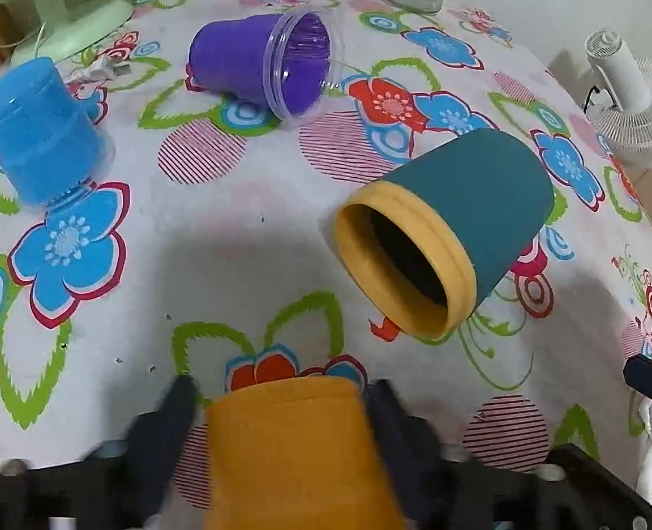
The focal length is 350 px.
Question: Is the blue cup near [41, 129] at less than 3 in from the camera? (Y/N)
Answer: N.

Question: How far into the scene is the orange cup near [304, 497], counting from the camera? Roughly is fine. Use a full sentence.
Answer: The camera sees the orange cup near [304, 497] at a depth of 3 in.

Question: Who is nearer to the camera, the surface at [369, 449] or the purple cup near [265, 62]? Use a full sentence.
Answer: Between the purple cup near [265, 62] and the surface at [369, 449], the nearer to the camera turns out to be the surface at [369, 449].

